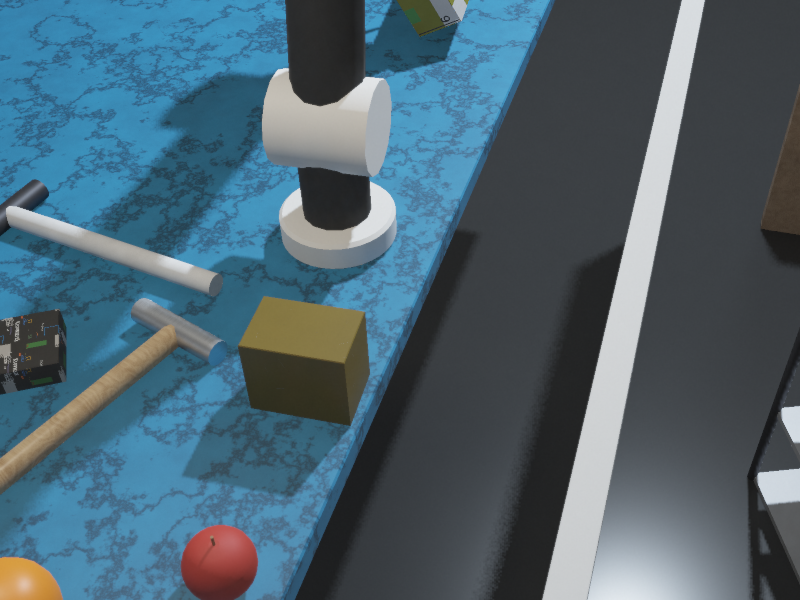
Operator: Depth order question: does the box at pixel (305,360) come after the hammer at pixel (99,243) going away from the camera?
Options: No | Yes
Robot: No
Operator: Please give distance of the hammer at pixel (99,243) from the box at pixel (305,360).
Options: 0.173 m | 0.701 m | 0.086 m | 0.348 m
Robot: 0.348 m
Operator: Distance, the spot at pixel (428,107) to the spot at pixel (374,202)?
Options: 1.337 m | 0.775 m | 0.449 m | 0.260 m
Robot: 0.260 m
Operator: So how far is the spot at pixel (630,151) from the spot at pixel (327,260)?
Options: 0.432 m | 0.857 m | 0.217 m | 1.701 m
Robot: 1.701 m
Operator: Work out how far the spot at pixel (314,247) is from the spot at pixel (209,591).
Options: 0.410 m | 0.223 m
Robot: 0.410 m
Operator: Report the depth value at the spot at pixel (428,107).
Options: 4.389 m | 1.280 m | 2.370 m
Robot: 1.280 m
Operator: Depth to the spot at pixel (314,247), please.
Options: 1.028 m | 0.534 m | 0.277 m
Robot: 1.028 m
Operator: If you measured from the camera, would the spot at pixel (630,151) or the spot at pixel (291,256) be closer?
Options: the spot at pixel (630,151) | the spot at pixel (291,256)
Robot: the spot at pixel (291,256)
